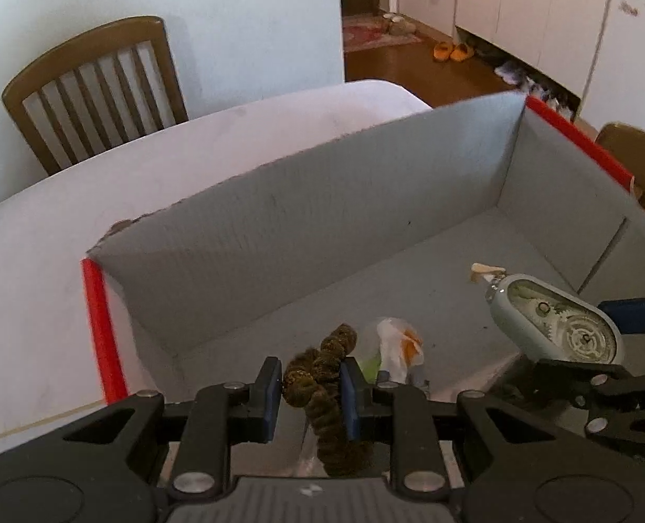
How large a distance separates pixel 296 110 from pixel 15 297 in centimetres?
34.8

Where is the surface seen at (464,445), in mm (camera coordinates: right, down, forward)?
(35, 44, 83)

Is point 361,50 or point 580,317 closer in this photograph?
point 580,317

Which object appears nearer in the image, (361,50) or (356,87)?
(356,87)

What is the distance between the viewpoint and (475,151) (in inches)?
9.62

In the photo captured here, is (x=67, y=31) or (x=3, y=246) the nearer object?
(x=3, y=246)

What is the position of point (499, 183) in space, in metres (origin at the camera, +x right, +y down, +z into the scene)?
(0.140, -0.062, 0.283)

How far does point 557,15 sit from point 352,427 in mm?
2090

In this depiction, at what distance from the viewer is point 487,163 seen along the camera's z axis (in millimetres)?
259

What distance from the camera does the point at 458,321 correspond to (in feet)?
0.81

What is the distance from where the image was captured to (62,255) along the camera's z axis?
1.008 feet

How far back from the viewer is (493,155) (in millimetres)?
256

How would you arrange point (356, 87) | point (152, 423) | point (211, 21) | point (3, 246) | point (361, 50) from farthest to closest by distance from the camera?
point (361, 50) → point (211, 21) → point (356, 87) → point (3, 246) → point (152, 423)

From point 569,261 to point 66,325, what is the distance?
38.9 centimetres

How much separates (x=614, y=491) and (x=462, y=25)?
261.4 centimetres

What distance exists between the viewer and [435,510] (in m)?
0.05

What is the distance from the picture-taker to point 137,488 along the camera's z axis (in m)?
0.05

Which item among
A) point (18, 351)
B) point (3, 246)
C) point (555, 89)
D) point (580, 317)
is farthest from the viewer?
point (555, 89)

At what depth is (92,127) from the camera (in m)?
0.91

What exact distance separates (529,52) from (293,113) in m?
1.94

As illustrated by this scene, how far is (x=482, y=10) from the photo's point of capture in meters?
1.79

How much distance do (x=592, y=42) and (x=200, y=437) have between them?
2022 millimetres

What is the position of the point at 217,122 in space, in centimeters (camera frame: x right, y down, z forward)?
(-11.5, -15.5, 40.7)
